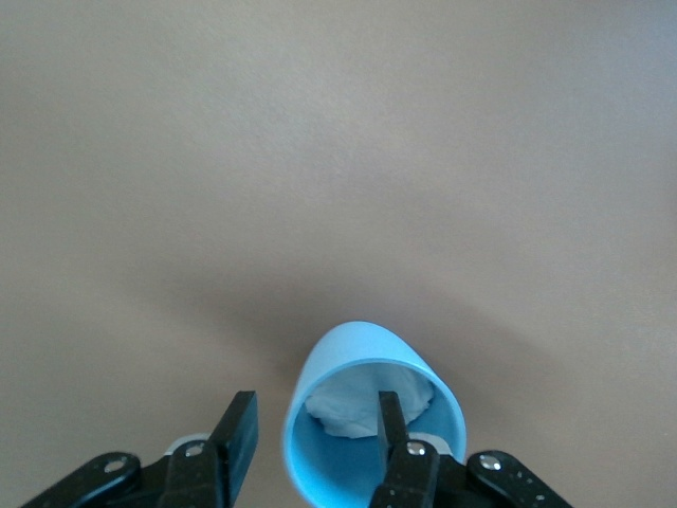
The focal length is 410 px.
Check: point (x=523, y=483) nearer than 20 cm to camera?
yes

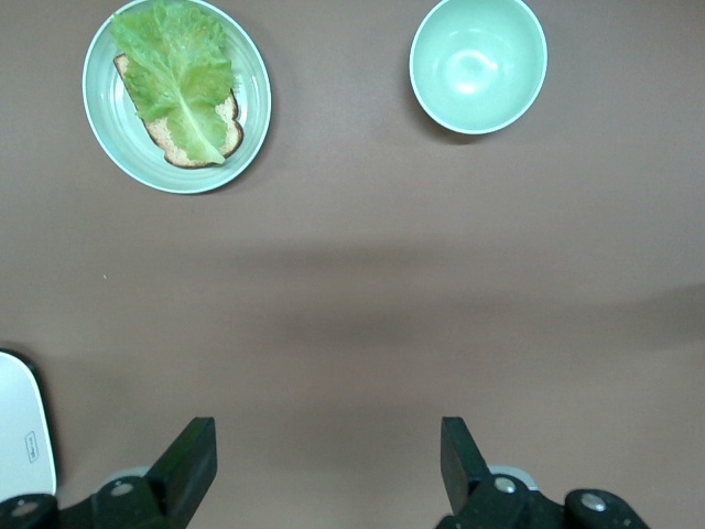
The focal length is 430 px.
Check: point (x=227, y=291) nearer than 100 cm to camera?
yes

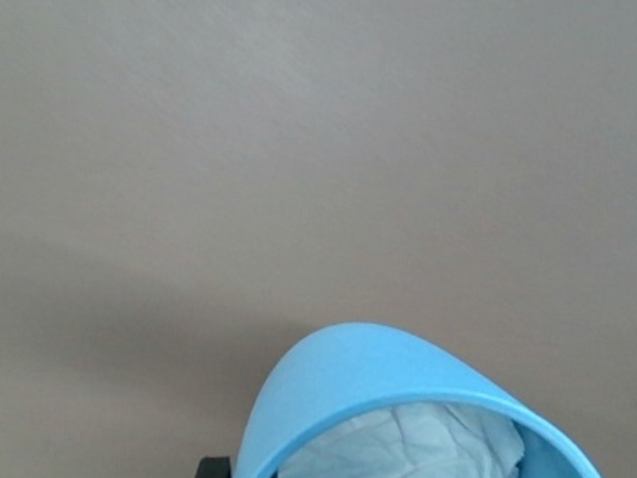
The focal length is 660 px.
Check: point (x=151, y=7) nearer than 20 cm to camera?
no

